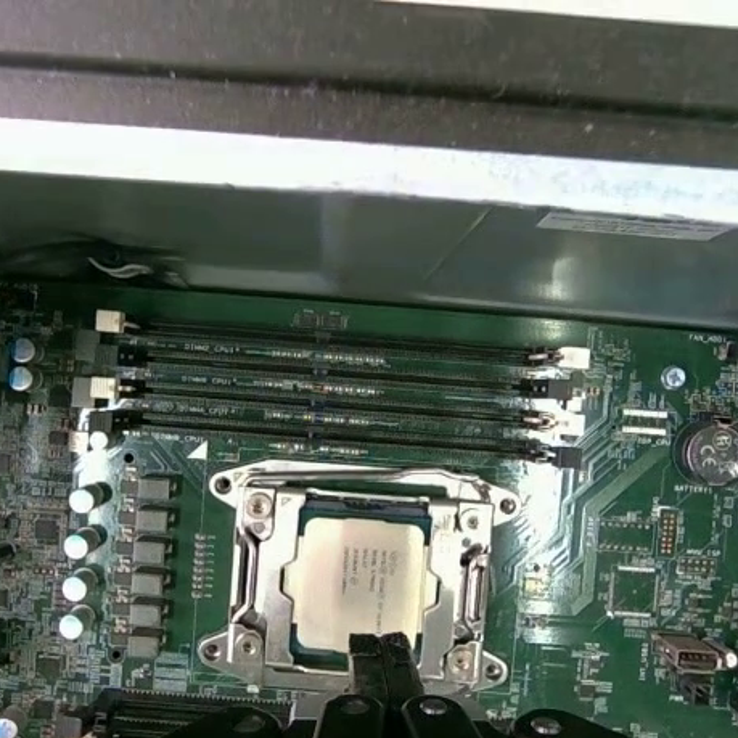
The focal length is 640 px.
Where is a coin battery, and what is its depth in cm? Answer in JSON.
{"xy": [714, 452], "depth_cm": 20.6}
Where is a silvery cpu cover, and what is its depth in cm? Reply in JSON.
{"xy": [473, 566], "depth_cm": 20.6}
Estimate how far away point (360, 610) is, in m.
0.204
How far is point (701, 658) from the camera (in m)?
0.200
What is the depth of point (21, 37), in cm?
6.0
